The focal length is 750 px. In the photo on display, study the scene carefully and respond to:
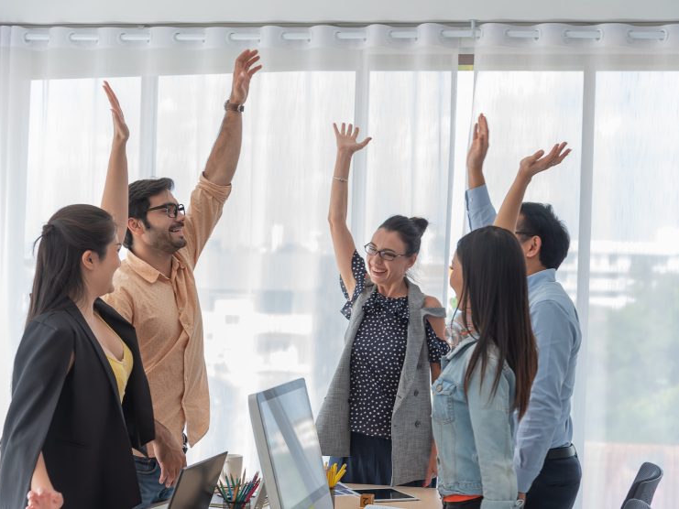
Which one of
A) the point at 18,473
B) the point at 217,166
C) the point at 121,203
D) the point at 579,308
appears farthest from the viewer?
the point at 579,308

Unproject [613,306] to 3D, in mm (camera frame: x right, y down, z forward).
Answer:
(1337, 253, 3660)

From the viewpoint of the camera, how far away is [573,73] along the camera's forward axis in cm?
366

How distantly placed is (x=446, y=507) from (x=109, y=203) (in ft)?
4.56

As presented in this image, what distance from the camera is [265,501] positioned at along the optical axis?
202 cm

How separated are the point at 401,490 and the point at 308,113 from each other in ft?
6.84

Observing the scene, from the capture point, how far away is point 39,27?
13.1 ft

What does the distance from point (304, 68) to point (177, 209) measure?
151 centimetres

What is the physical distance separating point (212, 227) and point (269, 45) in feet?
4.33

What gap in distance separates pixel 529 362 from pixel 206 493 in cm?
84

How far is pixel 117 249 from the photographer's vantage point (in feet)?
6.61

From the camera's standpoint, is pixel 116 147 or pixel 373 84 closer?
pixel 116 147

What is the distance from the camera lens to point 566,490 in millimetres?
2212

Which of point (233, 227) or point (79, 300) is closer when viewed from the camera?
point (79, 300)

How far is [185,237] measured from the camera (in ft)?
9.08

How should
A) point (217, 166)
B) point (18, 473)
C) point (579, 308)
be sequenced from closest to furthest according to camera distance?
point (18, 473) → point (217, 166) → point (579, 308)

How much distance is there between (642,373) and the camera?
364 cm

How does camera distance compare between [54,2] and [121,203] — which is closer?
[121,203]

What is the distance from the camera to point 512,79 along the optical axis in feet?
12.1

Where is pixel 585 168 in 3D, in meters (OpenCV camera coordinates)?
(1.21, -0.42, 3.68)

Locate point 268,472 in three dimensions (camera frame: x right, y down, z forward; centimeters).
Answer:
(-14, 44, 151)

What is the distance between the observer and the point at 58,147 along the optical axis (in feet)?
13.1

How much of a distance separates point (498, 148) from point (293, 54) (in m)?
1.14
